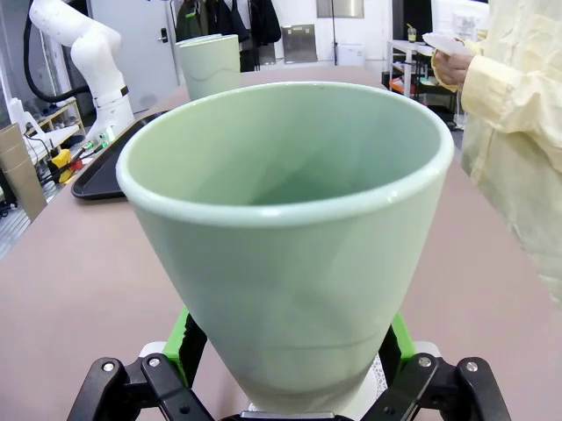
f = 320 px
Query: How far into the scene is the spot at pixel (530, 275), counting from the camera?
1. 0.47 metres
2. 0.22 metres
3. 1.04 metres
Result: 2.
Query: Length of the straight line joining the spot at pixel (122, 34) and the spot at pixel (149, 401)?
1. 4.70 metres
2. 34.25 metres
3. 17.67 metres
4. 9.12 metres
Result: 1.
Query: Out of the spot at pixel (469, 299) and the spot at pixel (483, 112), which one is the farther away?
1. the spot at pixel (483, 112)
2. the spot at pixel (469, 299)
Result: 1.
